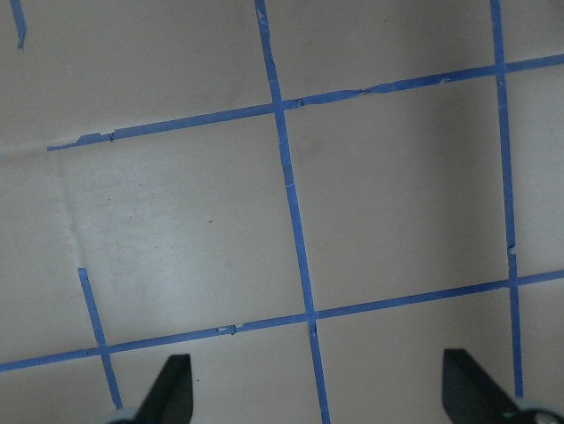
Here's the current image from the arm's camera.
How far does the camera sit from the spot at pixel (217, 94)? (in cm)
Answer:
43.4
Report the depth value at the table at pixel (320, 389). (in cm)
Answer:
50.1
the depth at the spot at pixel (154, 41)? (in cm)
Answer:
42.3
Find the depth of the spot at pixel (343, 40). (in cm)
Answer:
42.6
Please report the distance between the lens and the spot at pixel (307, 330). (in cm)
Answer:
48.6
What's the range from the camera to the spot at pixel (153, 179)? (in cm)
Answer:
45.0
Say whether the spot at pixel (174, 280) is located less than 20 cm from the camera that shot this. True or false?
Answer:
false
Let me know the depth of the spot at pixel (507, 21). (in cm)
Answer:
42.5
